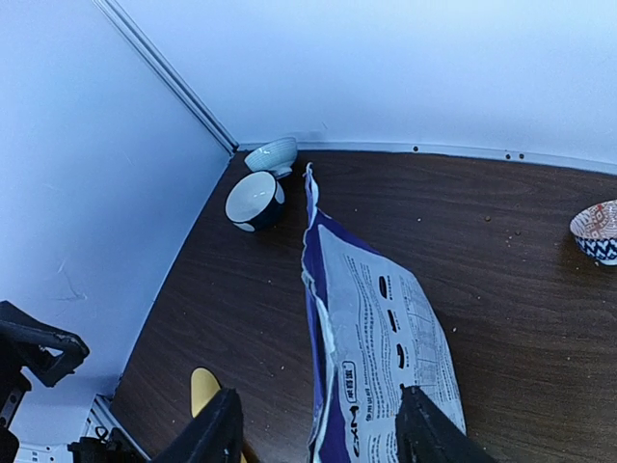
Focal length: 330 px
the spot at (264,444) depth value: 15.8 in
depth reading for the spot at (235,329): 20.8 in
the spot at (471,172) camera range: 19.3 in
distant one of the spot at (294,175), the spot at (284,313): The spot at (294,175)
